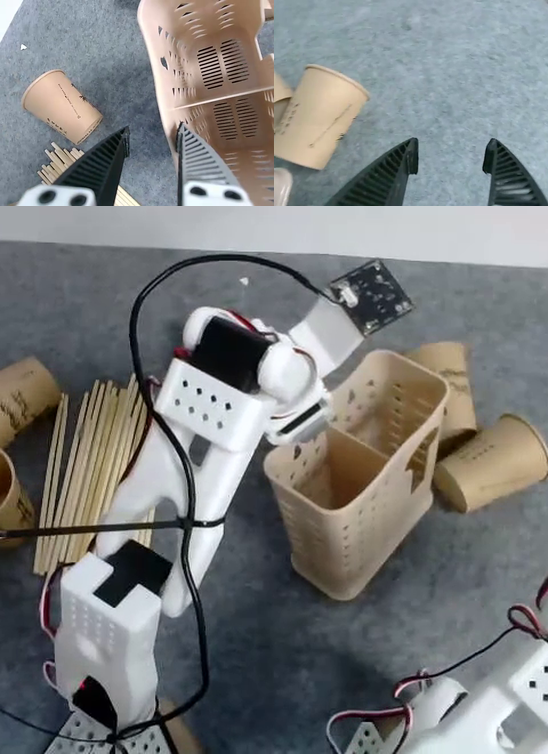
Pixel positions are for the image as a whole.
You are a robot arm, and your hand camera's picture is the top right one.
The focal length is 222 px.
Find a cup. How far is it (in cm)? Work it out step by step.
Pixel: (318, 116)
Opposite edges: (299, 164), (341, 73)
Apparent size = √((341 - 299)² + (164 - 73)²) = 100 px
Real size ≈ 8.7 cm
Depth = focal length × real size / apparent size = 222 × 8.7 / 100 = 19.3 cm
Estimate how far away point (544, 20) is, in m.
0.349
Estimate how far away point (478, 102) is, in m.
0.282
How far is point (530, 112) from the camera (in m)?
0.280
